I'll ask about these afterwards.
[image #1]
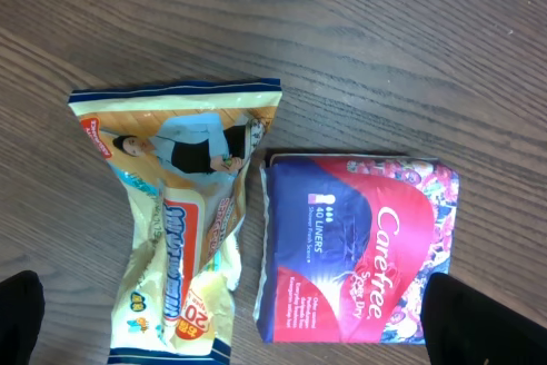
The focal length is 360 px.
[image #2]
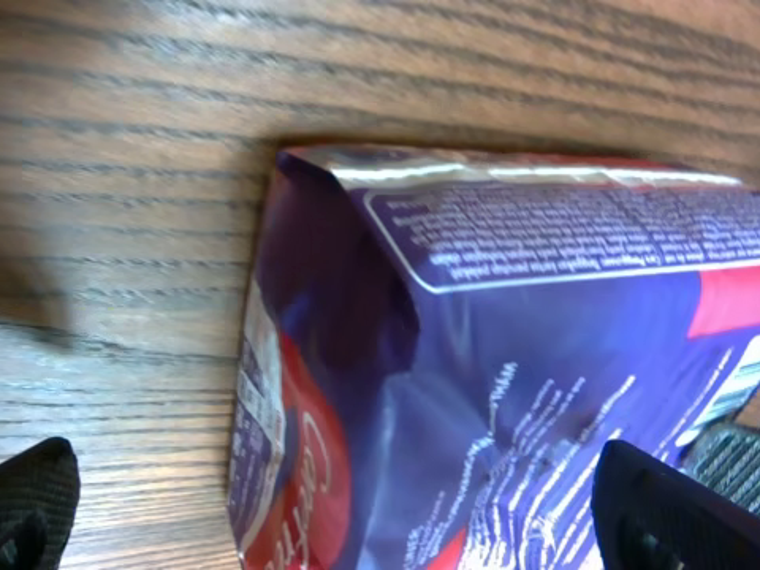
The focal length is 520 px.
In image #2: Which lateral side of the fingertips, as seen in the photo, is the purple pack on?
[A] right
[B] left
A
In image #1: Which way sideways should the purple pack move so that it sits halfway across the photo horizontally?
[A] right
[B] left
B
